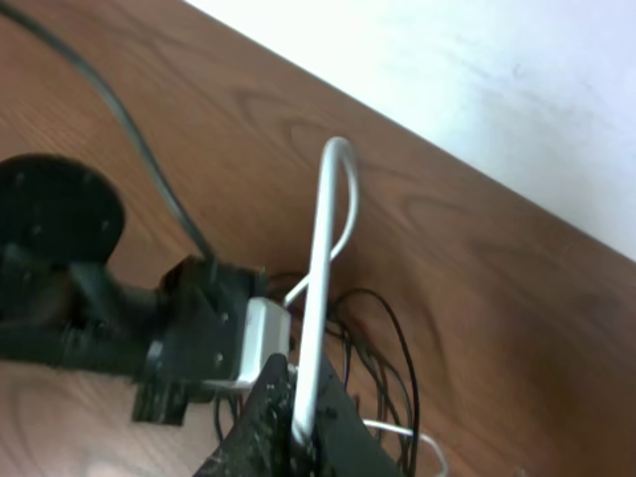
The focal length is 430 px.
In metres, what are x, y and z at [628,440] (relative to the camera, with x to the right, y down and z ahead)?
(0.332, 0.217, 0.483)

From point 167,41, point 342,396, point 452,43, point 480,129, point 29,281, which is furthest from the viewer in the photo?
point 167,41

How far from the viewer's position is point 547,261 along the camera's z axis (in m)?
0.56

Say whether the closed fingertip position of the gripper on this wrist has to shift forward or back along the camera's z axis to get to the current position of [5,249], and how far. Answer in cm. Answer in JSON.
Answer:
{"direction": "forward", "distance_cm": 6.5}

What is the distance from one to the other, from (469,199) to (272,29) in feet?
1.24

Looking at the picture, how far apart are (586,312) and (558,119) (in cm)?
23.3

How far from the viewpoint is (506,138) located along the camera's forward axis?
1.778 ft

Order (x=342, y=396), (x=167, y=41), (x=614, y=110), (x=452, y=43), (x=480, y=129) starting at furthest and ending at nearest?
(x=167, y=41) > (x=480, y=129) > (x=452, y=43) > (x=614, y=110) > (x=342, y=396)

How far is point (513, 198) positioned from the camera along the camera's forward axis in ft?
1.96

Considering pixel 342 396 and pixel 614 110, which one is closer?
pixel 342 396

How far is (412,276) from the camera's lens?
0.54 m

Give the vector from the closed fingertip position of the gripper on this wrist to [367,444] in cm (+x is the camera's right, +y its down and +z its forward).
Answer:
(1.4, -0.7, -3.6)

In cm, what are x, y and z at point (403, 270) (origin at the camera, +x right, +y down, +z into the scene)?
(10.5, 4.0, 54.1)

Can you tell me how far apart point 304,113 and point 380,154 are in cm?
12.8

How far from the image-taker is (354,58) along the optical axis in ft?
1.93

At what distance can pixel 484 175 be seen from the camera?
60.8cm

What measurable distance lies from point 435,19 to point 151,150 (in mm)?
394

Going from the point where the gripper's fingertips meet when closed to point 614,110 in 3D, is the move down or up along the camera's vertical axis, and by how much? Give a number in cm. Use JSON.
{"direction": "up", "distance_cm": 16.1}

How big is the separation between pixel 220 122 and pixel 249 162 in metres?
0.08

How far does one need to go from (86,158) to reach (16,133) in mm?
117

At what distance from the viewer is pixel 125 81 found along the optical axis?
24.88 inches

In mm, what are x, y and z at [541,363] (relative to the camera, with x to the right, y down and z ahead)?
(254, 143, 508)

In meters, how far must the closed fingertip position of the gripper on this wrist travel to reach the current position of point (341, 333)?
0.42

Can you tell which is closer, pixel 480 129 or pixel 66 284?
pixel 66 284

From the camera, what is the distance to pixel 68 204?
18.3 centimetres

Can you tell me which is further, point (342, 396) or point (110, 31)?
point (110, 31)

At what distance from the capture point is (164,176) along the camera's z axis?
566 millimetres
